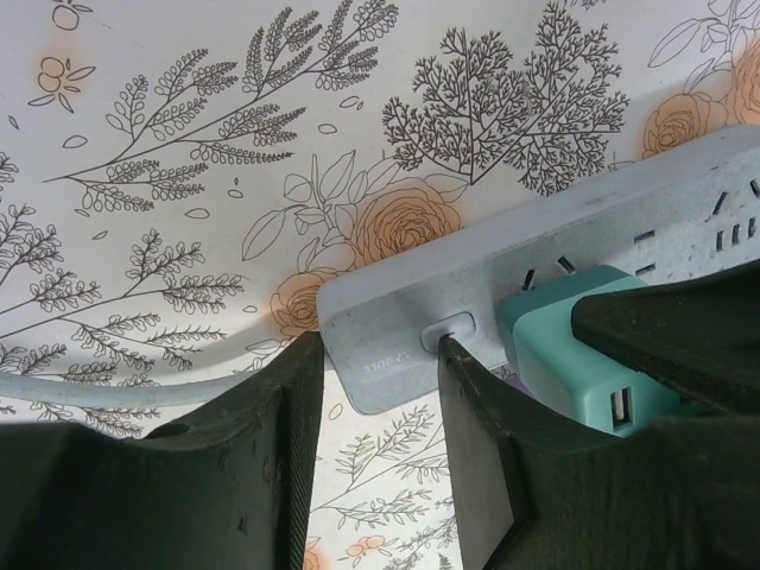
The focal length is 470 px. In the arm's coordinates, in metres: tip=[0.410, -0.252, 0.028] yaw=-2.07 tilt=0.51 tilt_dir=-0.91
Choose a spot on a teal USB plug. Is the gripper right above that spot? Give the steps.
Teal USB plug: at (576, 380)
Where the gripper would land: (379, 344)
Error right in the image ~ 0.036 m
Error up in the image ~ 0.013 m, ignoring height (the point only appears below the landing spot because of the viewpoint)
Image right, in the arm's axes = (cos(yaw), sin(yaw)) = (cos(-2.07), sin(-2.07)) = (-0.479, -0.878)
Image up, in the arm's axes = (-sin(yaw), cos(yaw)) = (0.878, -0.479)
Move = error right * image right + error up * image up = 0.036 * (-0.479, -0.878) + 0.013 * (0.878, -0.479) = (-0.006, -0.038) m
New position = tip + move = (0.410, -0.252) + (-0.006, -0.038) = (0.404, -0.290) m
Length of the move = sqrt((-0.006)**2 + (-0.038)**2) = 0.038 m
Lined up (within 0.02 m)? 0.038 >= 0.02, so no
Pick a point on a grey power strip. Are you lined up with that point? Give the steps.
Grey power strip: at (673, 216)
Where the gripper would land: (379, 344)
Error right in the image ~ 0.097 m
Error up in the image ~ 0.037 m
Image right, in the arm's axes = (cos(yaw), sin(yaw)) = (cos(-2.07), sin(-2.07)) = (-0.479, -0.878)
Image up, in the arm's axes = (-sin(yaw), cos(yaw)) = (0.878, -0.479)
Move = error right * image right + error up * image up = 0.097 * (-0.479, -0.878) + 0.037 * (0.878, -0.479) = (-0.014, -0.103) m
New position = tip + move = (0.410, -0.252) + (-0.014, -0.103) = (0.396, -0.355) m
Length of the move = sqrt((-0.014)**2 + (-0.103)**2) = 0.104 m
Lined up (within 0.02 m)? 0.104 >= 0.02, so no
